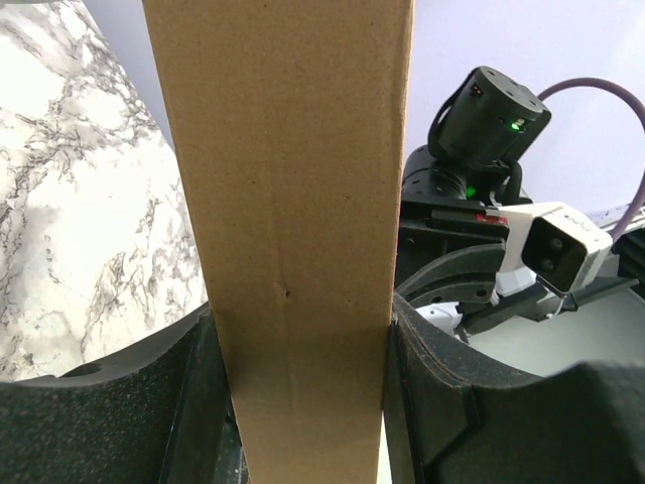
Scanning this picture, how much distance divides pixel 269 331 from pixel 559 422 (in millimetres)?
80

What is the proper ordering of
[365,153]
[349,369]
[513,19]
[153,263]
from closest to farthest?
[365,153] → [349,369] → [153,263] → [513,19]

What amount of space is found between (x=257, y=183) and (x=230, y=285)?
1.18 inches

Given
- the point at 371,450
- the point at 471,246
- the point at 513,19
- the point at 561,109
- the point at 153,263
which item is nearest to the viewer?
the point at 371,450

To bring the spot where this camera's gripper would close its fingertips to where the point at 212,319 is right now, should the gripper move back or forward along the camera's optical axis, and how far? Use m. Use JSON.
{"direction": "back", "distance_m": 0.039}

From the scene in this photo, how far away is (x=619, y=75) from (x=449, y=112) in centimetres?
64.2

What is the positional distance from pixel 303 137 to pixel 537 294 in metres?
0.55

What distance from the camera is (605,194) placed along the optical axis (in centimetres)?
85.5

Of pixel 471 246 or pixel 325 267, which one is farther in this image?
pixel 471 246

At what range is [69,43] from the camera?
0.47 meters

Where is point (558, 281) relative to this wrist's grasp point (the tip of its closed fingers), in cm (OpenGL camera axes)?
(15.9, -0.4, -10.6)

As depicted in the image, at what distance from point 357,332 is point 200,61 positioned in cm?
7.5

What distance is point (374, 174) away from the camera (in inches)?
3.34

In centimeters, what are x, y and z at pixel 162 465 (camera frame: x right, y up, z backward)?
(-3.2, -4.3, -7.7)

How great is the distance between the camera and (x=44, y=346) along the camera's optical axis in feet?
0.93

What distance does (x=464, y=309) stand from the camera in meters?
0.55

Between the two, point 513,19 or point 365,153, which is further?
point 513,19

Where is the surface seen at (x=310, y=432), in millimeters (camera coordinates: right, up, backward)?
(-5, -62, -133)

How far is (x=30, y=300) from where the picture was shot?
0.29 meters

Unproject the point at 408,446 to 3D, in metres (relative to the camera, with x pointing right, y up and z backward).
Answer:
(0.019, -0.047, -0.092)

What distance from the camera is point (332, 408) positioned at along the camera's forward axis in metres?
0.13

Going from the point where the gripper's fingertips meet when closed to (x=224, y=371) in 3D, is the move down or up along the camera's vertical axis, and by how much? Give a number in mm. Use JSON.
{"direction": "down", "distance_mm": 20}

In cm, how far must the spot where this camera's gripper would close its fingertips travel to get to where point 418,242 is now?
13.4

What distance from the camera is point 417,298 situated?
0.26 metres

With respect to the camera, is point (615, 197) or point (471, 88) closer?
point (471, 88)

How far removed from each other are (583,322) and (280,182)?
8.934 feet

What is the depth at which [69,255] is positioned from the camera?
341 millimetres
